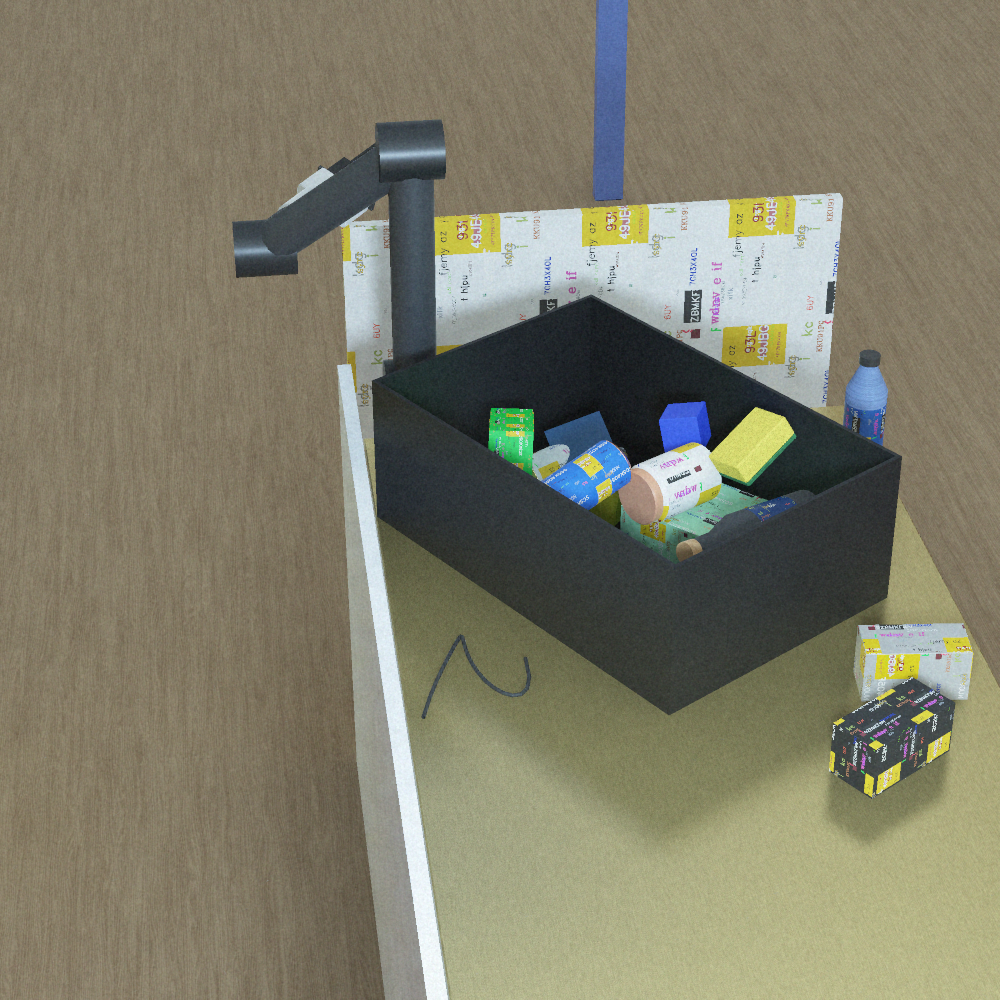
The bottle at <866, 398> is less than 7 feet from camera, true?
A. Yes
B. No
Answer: B
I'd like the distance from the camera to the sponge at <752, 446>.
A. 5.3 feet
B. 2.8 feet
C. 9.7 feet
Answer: C
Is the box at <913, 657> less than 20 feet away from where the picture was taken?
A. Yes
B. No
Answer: A
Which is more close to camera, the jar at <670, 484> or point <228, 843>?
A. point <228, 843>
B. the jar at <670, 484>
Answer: B
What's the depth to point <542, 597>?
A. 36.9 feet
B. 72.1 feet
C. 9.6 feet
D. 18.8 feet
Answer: C
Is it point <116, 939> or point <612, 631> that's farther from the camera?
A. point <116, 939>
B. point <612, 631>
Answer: A
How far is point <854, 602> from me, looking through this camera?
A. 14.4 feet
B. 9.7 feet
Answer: B
